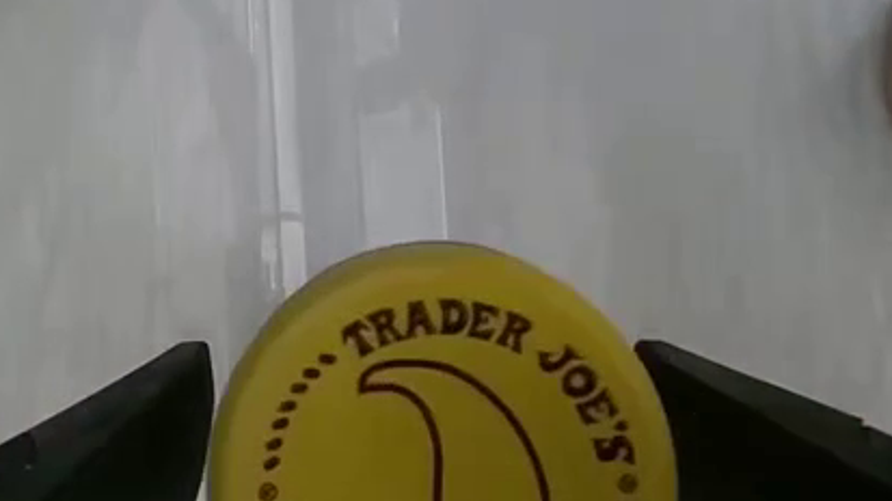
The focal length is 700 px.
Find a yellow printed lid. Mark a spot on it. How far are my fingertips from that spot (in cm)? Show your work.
Where the fingertips would meet: at (433, 369), depth: about 10.9 cm
Yellow printed lid: at (443, 467), depth: about 6.9 cm
Forward = object depth - fingertip depth = 6.9 - 10.9 = -4.0 cm
Right of the fingertips: about -0.3 cm
Down from the fingertips: about 0.3 cm
Straight-line distance = sqrt(forward^2 + right^2 + down^2) = sqrt((-4.0)^2 + (-0.3)^2 + 0.3^2) = 4.0 cm
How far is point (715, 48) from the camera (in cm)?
18.3
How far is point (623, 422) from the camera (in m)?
0.068
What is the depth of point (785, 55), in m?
0.182
